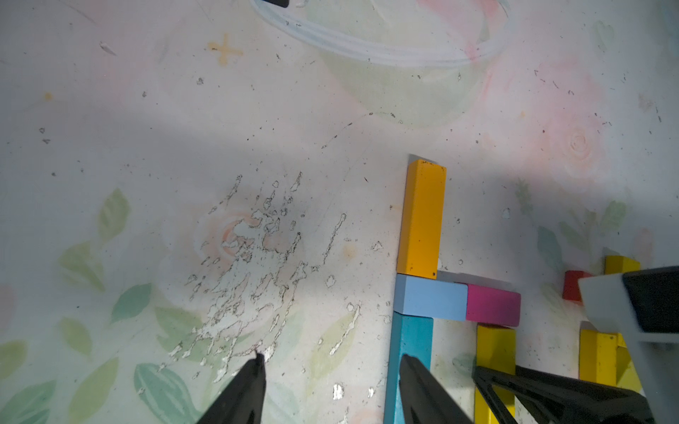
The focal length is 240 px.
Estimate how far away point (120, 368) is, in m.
0.147
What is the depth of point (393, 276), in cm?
19.9
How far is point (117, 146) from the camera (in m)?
0.154
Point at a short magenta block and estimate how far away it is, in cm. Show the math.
Pixel: (493, 306)
Edges: (490, 323), (495, 289)
Size in the image = √((495 − 490)² + (323 − 289)²) = 34 px
Real size ≈ 2.8 cm
Distance = focal length × real size ÷ size in the image = 240 × 2.8 ÷ 34 = 19.8 cm
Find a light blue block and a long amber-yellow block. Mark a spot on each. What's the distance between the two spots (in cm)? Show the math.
Light blue block: at (423, 296), depth ≈ 18.8 cm
Long amber-yellow block: at (425, 181), depth ≈ 19.6 cm
Difference in the image plane ≈ 8.6 cm
Depth difference = 19.6 − 18.8 = 0.8 cm
Straight-line distance = √(difference in the image plane² + depth difference²) = √(8.6² + 0.8²) = 8.6 cm
